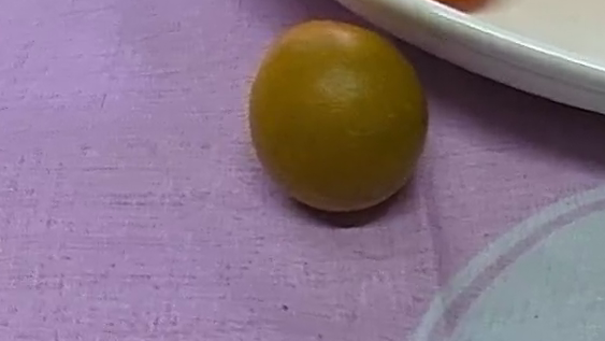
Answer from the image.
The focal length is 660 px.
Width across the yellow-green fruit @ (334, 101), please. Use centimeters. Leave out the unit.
3.7

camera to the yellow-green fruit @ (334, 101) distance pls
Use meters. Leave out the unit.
0.127

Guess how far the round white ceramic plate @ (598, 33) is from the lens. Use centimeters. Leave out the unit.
17.7

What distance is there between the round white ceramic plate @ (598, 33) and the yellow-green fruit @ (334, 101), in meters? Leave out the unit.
0.096

